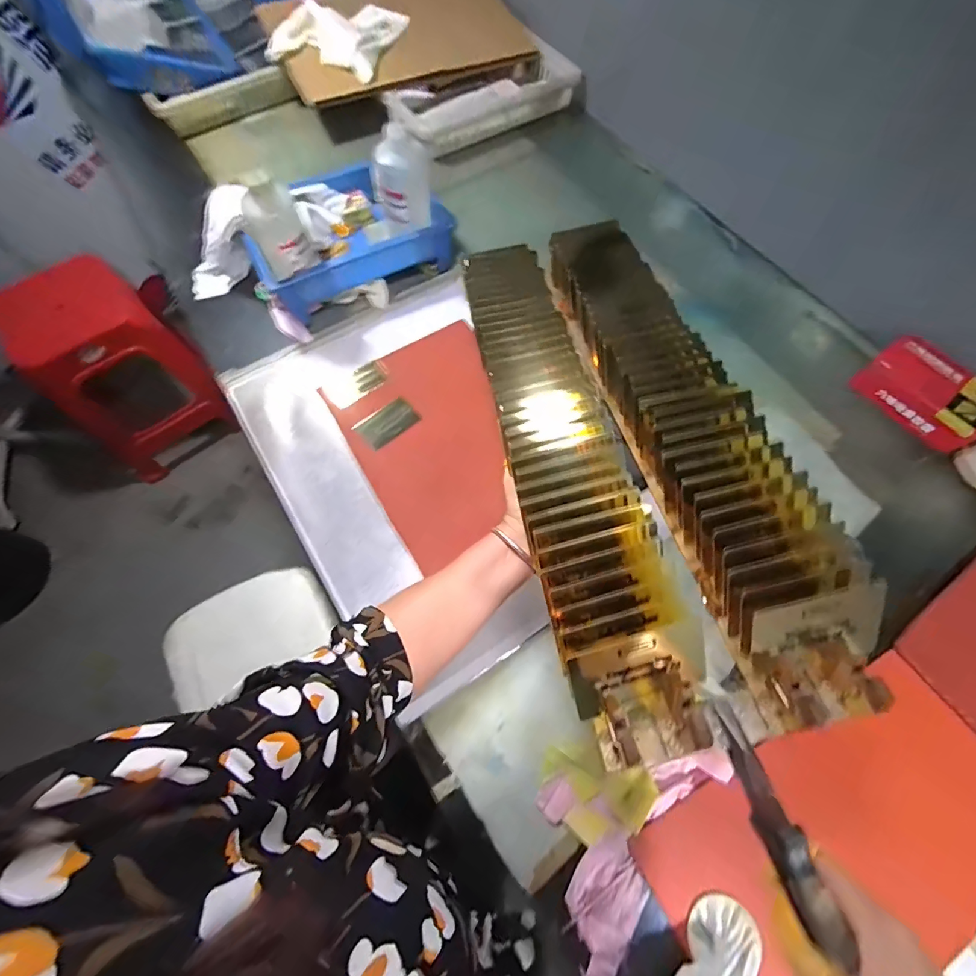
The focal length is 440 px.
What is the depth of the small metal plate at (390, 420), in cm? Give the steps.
Opposite edges: (362, 440), (412, 406)
Real size ≈ 8.7 cm
Size in pixels = √((412 - 362)² + (440 - 406)²) = 60 px
Depth = focal length × real size / size in pixels = 440 × 8.7 / 60 = 63.8 cm
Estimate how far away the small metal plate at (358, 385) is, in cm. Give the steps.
Opposite edges: (329, 402), (383, 367)
Real size ≈ 9.8 cm
Size in pixels = √((383 - 329)² + (402 - 367)²) = 64 px
Depth = focal length × real size / size in pixels = 440 × 9.8 / 64 = 67.4 cm
